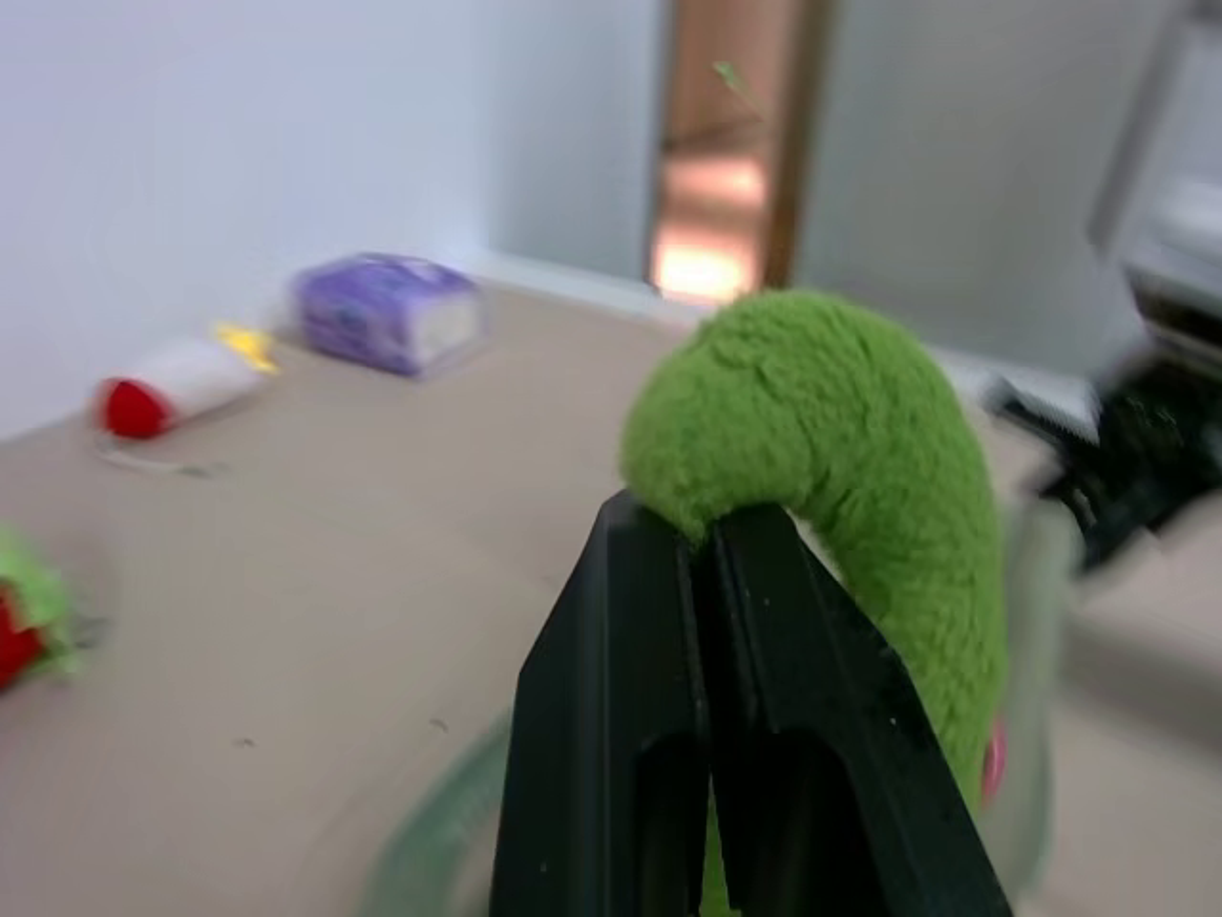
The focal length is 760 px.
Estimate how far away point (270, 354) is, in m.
0.616
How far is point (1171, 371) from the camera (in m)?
0.226
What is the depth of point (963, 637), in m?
0.090
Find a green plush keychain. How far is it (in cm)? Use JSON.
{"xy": [799, 402], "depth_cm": 8.3}
